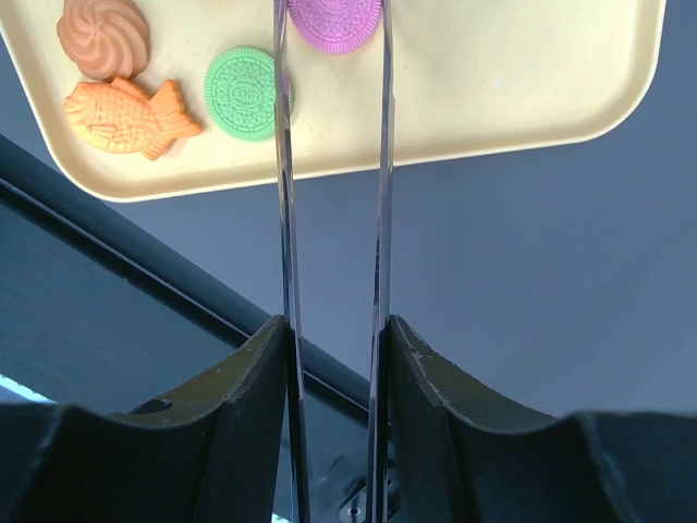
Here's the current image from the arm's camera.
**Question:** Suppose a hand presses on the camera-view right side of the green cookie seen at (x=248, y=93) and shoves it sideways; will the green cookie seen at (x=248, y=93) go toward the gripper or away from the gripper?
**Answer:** Away from the gripper

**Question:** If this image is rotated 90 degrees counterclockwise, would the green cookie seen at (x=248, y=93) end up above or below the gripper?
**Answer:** Below

